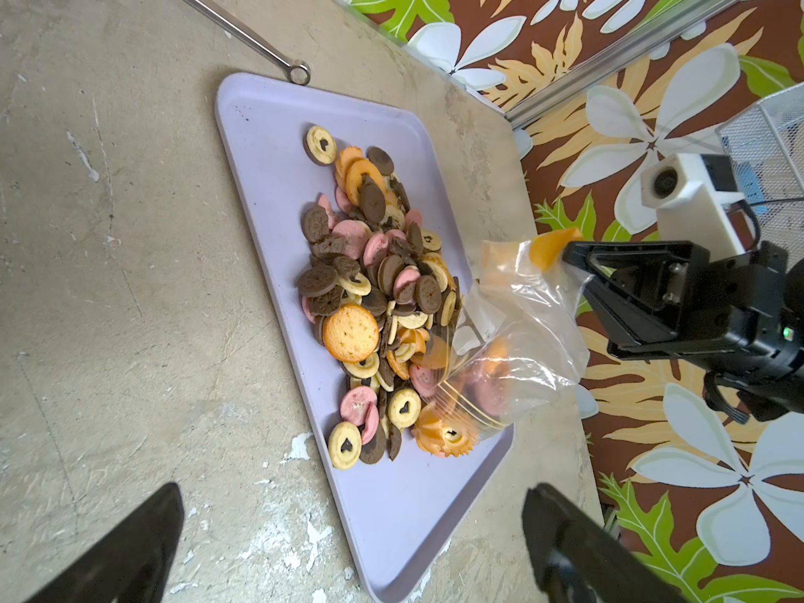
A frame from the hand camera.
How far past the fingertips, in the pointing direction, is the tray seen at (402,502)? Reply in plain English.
The axial distance from the jaws to the tray seen at (402,502) is 12.8 cm.

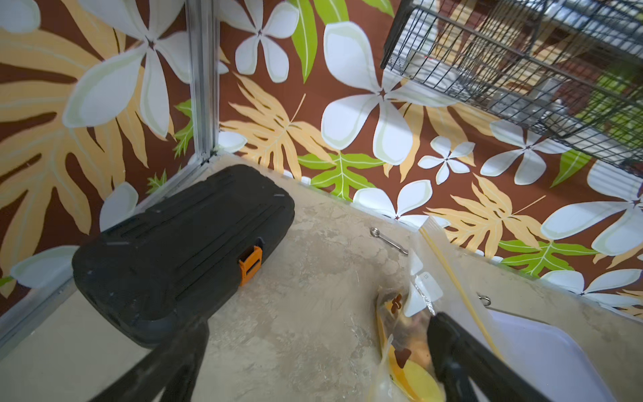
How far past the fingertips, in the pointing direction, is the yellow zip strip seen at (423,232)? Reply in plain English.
The axial distance from the jaws to the yellow zip strip seen at (423,232) is 14.5 cm.

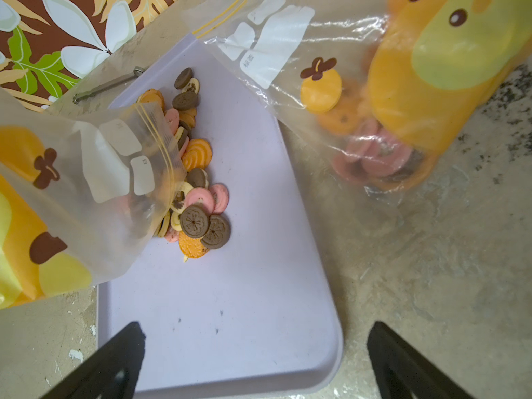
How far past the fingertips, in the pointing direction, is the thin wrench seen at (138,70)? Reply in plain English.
The axial distance from the jaws to the thin wrench seen at (138,70) is 33.2 cm.

